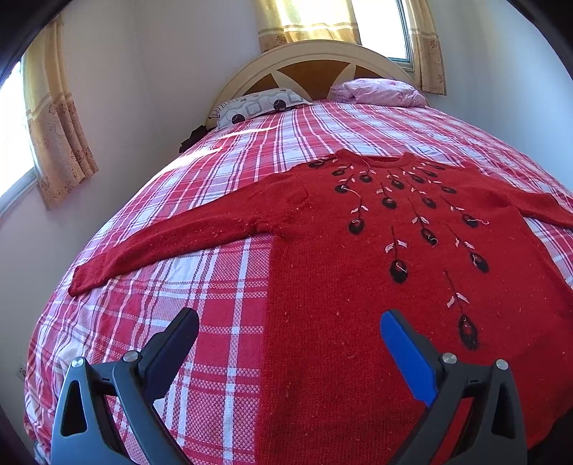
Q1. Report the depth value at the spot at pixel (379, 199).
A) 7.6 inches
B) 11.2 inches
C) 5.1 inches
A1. B)

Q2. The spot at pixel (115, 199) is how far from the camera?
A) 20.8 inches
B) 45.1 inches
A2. B)

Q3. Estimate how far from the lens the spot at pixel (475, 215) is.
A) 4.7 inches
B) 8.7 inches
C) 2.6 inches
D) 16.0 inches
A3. B)

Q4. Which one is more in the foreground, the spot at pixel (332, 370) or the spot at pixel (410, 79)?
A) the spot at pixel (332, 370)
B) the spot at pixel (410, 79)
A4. A)

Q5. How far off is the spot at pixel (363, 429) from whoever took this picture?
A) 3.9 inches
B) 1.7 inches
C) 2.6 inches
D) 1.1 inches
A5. A)

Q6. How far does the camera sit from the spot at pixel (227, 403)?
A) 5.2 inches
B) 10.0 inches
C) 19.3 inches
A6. A)

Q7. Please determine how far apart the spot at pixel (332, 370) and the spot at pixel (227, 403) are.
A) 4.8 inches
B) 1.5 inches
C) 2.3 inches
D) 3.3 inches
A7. D)

